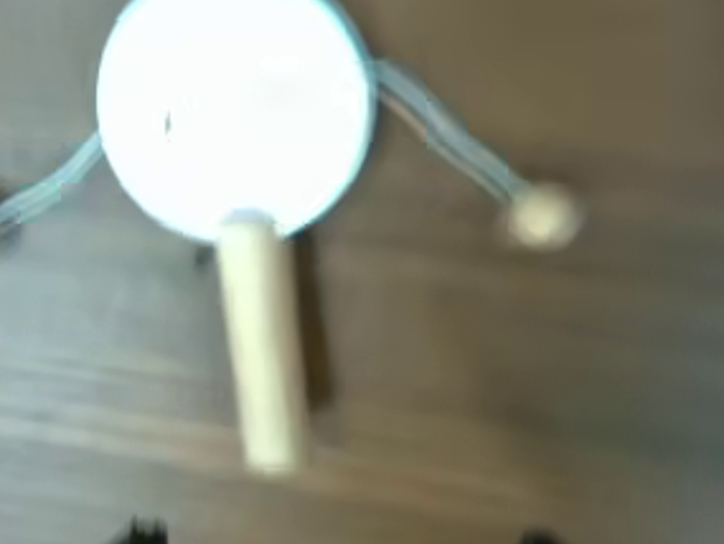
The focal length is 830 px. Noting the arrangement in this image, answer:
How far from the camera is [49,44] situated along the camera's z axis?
15.2 cm

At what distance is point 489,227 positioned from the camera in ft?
0.541

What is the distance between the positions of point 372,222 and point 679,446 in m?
0.088

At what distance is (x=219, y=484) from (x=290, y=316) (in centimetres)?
5.9

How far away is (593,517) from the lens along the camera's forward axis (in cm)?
19.8

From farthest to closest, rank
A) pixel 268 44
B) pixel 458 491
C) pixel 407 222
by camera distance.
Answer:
1. pixel 458 491
2. pixel 407 222
3. pixel 268 44

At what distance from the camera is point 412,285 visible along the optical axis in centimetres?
17.1

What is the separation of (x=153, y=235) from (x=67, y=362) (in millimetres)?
39

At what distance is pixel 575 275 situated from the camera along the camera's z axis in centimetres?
16.9

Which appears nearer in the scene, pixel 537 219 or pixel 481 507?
pixel 537 219

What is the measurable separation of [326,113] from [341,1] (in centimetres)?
2.0

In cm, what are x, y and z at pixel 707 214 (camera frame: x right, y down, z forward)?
(6.7, -1.1, 16.2)

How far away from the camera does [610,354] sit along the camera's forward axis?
177 mm

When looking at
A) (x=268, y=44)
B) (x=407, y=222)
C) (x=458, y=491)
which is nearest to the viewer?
(x=268, y=44)

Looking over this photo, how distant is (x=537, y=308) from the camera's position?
0.567 ft

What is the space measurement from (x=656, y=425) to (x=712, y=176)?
0.194 feet

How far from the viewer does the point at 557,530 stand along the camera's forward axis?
200 millimetres

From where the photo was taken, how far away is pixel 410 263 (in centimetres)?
16.9

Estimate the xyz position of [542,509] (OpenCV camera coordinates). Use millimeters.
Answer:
(43, 57, 197)

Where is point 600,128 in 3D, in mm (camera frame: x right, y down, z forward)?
(44, -27, 155)

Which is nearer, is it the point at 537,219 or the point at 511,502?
the point at 537,219

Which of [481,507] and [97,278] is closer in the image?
[97,278]

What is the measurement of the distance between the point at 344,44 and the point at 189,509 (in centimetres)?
12.2
